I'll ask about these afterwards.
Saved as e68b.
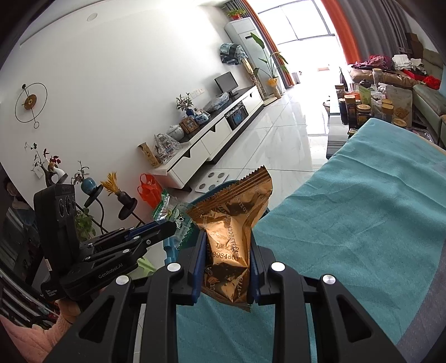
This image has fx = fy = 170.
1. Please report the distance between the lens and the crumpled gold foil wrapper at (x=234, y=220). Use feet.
0.4 ft
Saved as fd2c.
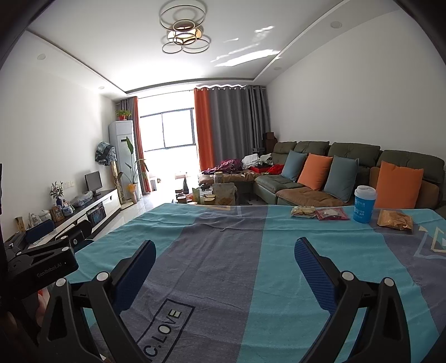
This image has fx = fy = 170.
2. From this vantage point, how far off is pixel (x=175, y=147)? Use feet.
12.3 ft
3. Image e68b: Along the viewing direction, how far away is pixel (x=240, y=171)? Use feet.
5.1 ft
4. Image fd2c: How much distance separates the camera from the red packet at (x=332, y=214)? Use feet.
1.1 ft
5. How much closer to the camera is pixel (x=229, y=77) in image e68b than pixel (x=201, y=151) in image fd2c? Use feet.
4.2 ft
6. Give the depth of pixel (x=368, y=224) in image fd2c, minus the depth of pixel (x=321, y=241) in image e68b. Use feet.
0.4 ft
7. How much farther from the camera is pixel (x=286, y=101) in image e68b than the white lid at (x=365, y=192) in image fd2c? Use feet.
6.7 ft
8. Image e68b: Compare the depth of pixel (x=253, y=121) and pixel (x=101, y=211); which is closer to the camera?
pixel (x=101, y=211)
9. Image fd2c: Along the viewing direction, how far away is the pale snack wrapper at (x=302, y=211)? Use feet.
1.2 ft
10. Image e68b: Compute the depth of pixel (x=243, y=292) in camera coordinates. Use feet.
0.3 ft
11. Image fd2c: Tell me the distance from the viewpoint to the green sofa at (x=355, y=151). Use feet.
3.9 ft
